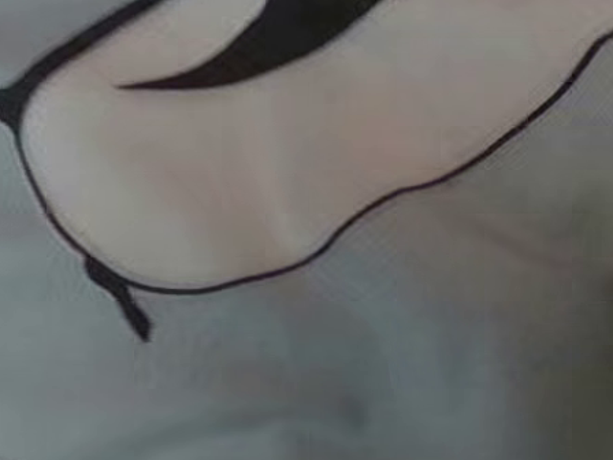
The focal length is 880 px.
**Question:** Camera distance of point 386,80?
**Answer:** 6 in

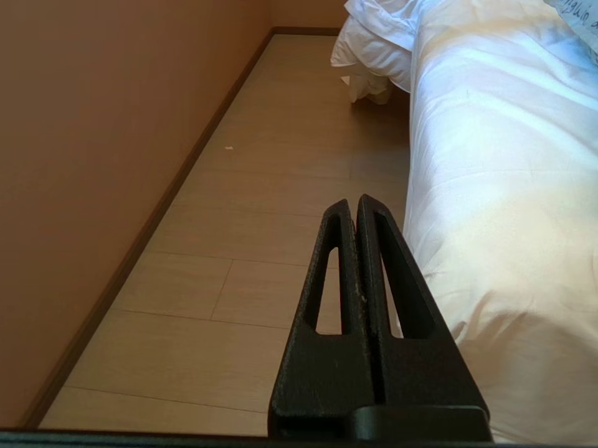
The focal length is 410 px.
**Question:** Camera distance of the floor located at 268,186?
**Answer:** 54 in

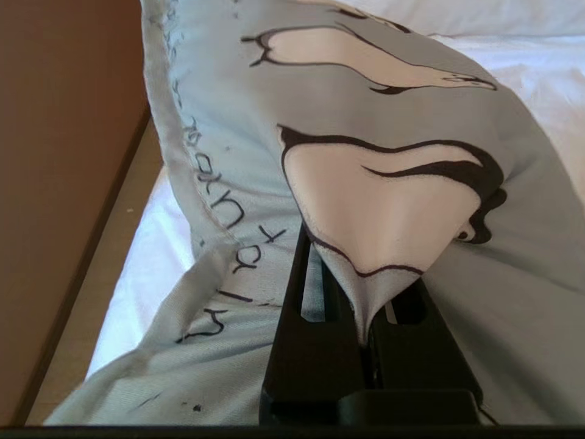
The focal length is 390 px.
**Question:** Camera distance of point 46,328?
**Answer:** 53 in

